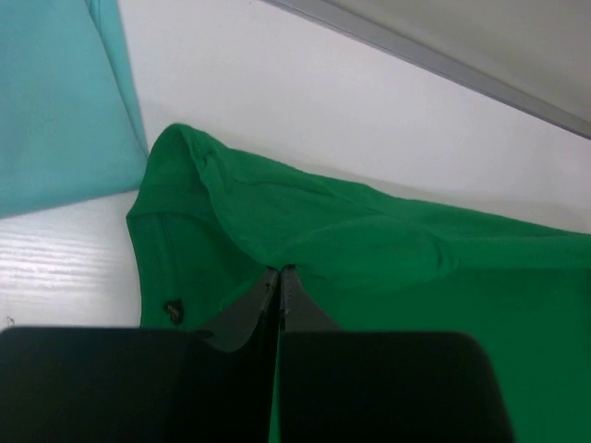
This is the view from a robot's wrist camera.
In the comparison between point (376, 41) and the pale teal t-shirt seen at (54, 101), the closer to the camera is the pale teal t-shirt seen at (54, 101).
Going straight from point (496, 136) to the pale teal t-shirt seen at (54, 101) covers 45 cm.
Of the two, point (206, 236) and point (363, 426), the one nearest the camera is point (363, 426).
The range from the camera to point (504, 299) is 39 cm.
The depth at point (489, 345) is 38 cm.
From the look of it, point (496, 136) is 44 cm from the camera.
Relative to the camera, point (222, 266) sits at a depth of 26 cm.
The segment joining point (222, 266) and point (376, 41) has a length of 28 cm.
